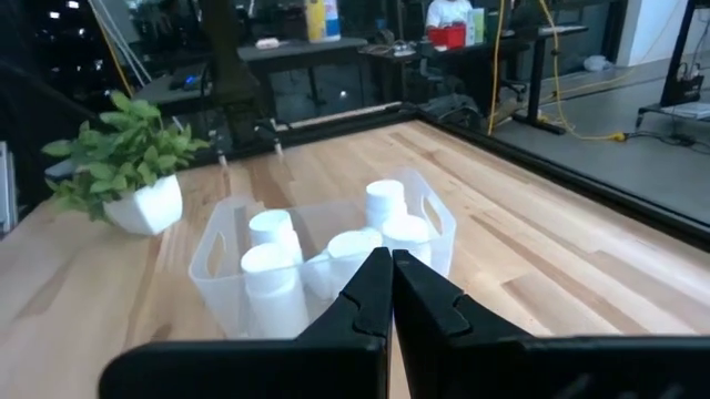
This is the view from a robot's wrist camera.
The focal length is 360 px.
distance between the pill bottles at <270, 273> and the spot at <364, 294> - 18.0 cm.
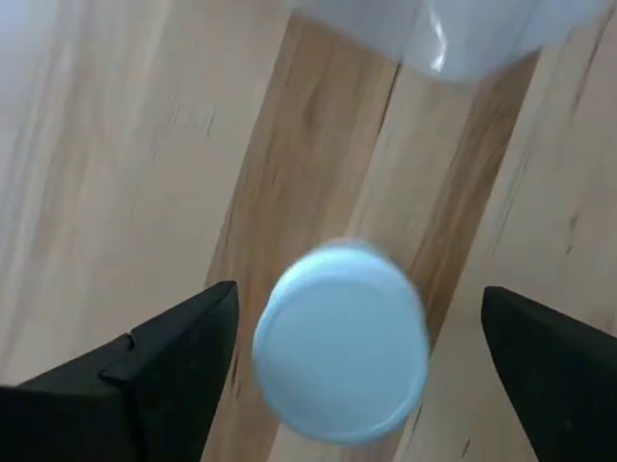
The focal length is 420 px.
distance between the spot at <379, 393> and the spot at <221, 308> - 3.8 cm.
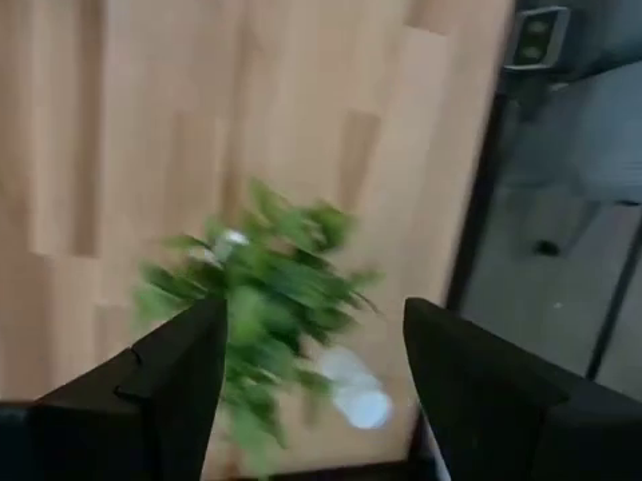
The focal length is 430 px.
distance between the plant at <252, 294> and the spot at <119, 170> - 15.9 cm.
